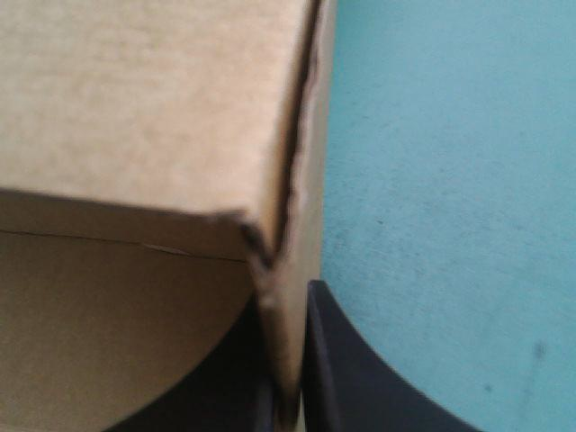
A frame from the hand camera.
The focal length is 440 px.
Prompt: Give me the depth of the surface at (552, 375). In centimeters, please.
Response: about 25.9 centimeters

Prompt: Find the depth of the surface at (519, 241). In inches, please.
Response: about 11.3 inches

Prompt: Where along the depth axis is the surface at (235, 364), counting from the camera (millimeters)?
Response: about 79 millimeters

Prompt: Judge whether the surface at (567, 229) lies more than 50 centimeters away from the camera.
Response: no

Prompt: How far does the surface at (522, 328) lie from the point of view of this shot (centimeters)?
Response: about 26.9 centimeters

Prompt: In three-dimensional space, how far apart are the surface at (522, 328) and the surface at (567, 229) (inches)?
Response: about 2.8 inches

